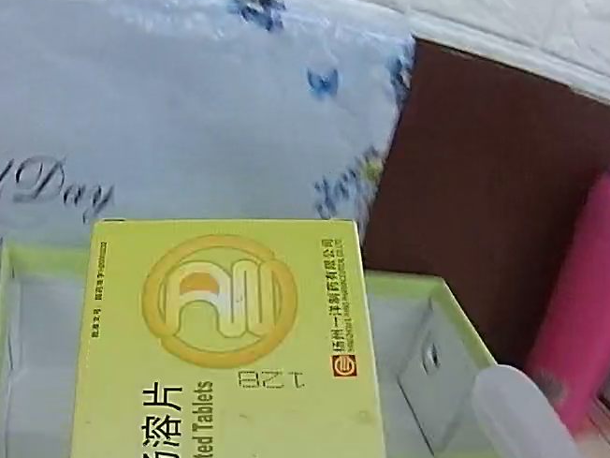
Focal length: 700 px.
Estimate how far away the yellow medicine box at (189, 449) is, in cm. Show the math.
True span ≈ 6.1 cm
Endpoints: (70, 449), (385, 449)
Apparent span = 385 − 70 = 315 px
Distance from the camera = focal length × true span / apparent span = 700 × 6.1 / 315 = 13.6 cm
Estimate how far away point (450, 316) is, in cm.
42.7
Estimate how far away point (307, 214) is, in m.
0.407
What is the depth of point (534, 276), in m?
0.476
